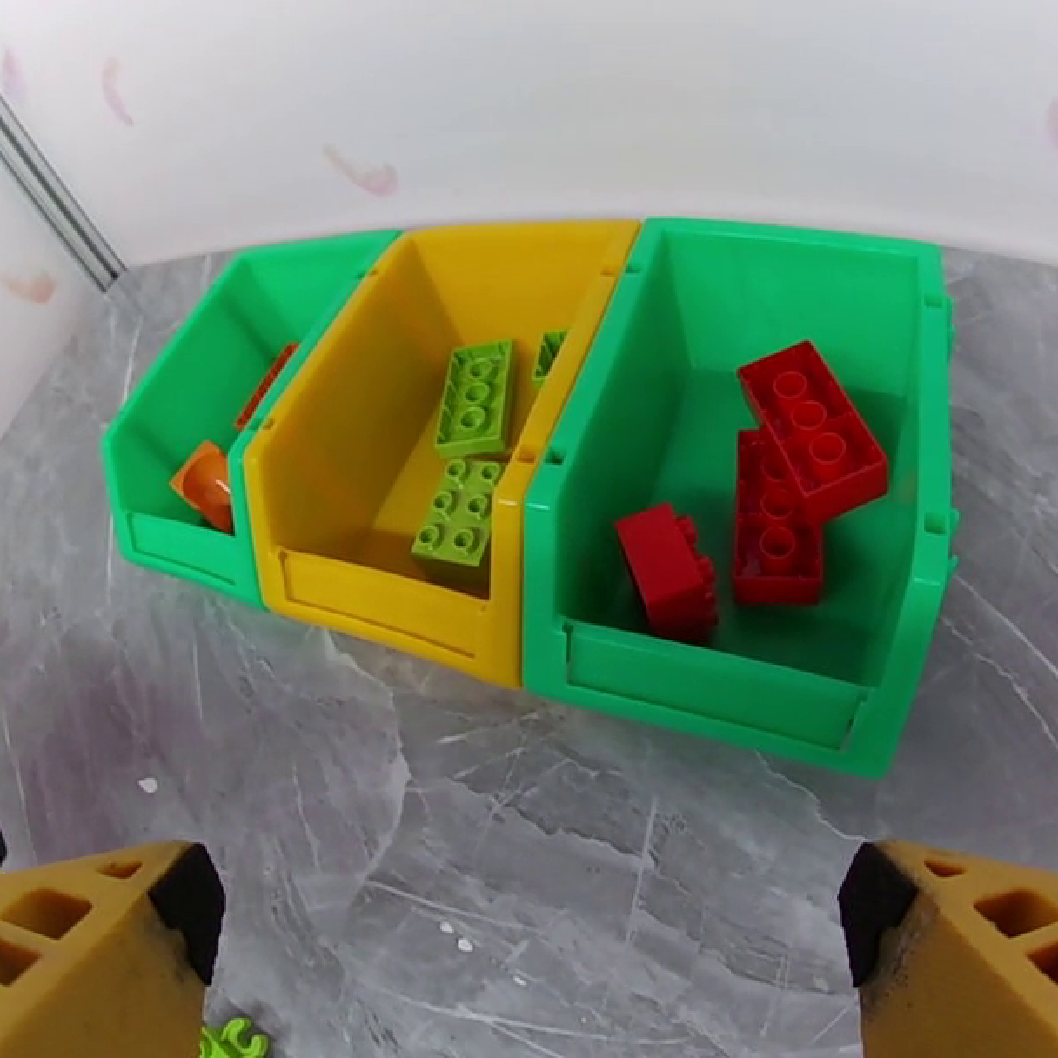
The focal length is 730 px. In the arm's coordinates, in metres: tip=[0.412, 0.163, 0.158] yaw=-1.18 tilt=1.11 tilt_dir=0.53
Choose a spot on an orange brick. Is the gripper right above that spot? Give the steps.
Orange brick: pixel (204, 482)
Spot straight below the gripper: (663, 936)
Offset right in the image ≈ -0.211 m
Offset up in the image ≈ 0.217 m
Image right, in the arm's axes = (cos(yaw), sin(yaw)) = (cos(-1.18), sin(-1.18)) = (0.381, -0.925)
Image up, in the arm's axes = (-sin(yaw), cos(yaw)) = (0.925, 0.381)
Move = offset right × image right + offset up × image up = -0.211 × (0.381, -0.925) + 0.217 × (0.925, 0.381) = (0.120, 0.278) m
Goal = tip + move = (0.412, 0.163) + (0.120, 0.278) = (0.532, 0.441) m
Length of the move = √(0.120² + 0.278²) = 0.303 m
Lined up (within 0.02 m)? 0.303 ≥ 0.02, so no
